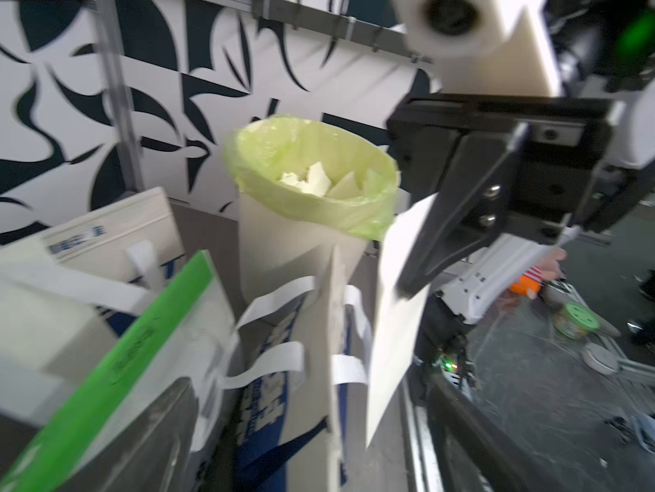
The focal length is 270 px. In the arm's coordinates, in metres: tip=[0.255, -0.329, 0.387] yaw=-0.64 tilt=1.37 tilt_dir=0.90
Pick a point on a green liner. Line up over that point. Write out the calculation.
Green liner: pixel (315, 207)
Where the gripper would land: below the picture
Offset right in the picture ≈ 0.026 m
Offset up in the picture ≈ 0.248 m
Picture right, in the arm's axes = (cos(yaw), sin(yaw)) = (cos(-0.64), sin(-0.64)) = (0.802, -0.597)
Picture up, in the arm's axes = (-sin(yaw), cos(yaw)) = (0.597, 0.802)
Move = offset right × picture right + offset up × picture up = 0.026 × (0.802, -0.597) + 0.248 × (0.597, 0.802) = (0.169, 0.183) m
Goal = tip + move = (0.255, -0.329) + (0.169, 0.183) = (0.424, -0.146) m
Distance to move = √(0.169² + 0.183²) = 0.249 m
Lined up already (within 0.02 m)? 0.249 ≥ 0.02, so no
